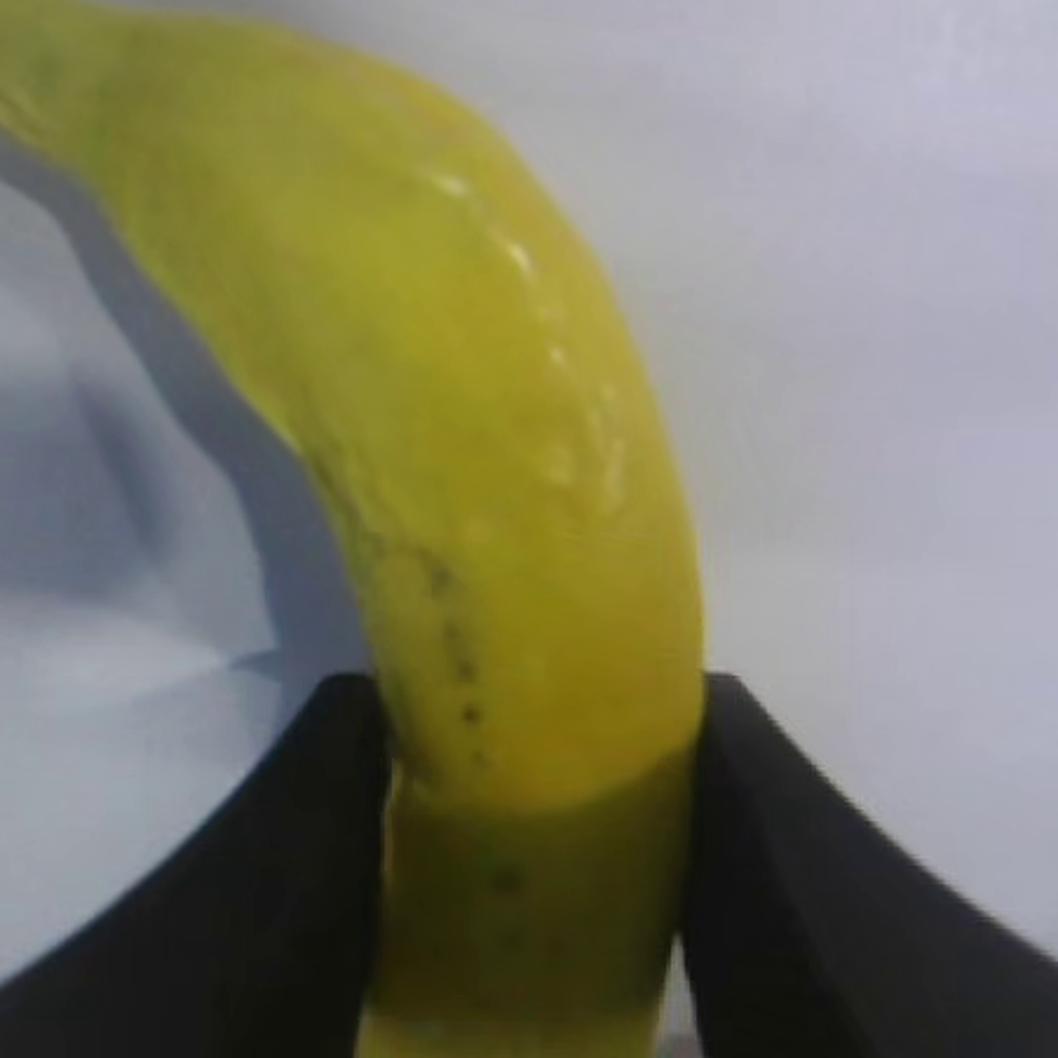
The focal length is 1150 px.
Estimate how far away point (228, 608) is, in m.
0.135
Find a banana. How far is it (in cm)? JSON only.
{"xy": [463, 402], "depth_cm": 9.2}
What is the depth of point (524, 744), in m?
0.095
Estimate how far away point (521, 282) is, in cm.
9.2
